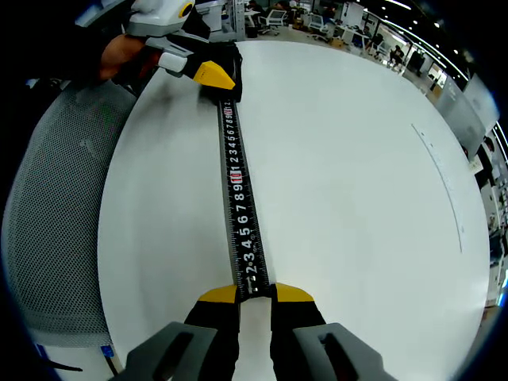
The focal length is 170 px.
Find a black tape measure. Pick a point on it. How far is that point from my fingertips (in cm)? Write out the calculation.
Where the fingertips would meet: pixel (261, 278), depth ≈ 12.5 cm
Black tape measure: pixel (246, 246), depth ≈ 11.8 cm
Ahead = object depth - fingertip depth = 11.8 - 12.5 = -0.7 cm
Right of the fingertips ≈ -1.1 cm
Down from the fingertips ≈ -3.0 cm
Total distance = √(ahead² + right² + down²) = √((-0.7)² + (-1.1)² + (-3.0)²) = 3.3 cm
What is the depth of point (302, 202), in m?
0.15
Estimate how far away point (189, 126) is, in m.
0.19
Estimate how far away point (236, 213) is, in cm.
12.7
